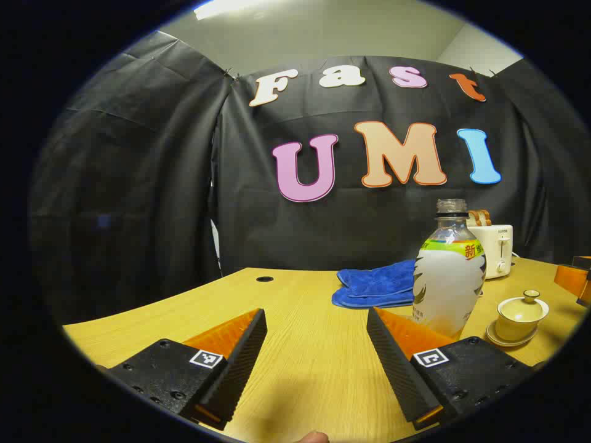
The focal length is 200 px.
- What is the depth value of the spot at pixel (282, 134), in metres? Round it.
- 0.83 metres
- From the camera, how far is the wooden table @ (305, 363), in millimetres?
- 185 millimetres
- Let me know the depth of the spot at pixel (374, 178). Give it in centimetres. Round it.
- 69 centimetres
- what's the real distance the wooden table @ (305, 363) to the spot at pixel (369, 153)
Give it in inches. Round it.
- 30 inches
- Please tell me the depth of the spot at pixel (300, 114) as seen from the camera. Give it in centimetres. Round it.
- 81 centimetres
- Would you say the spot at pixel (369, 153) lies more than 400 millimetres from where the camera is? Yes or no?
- yes
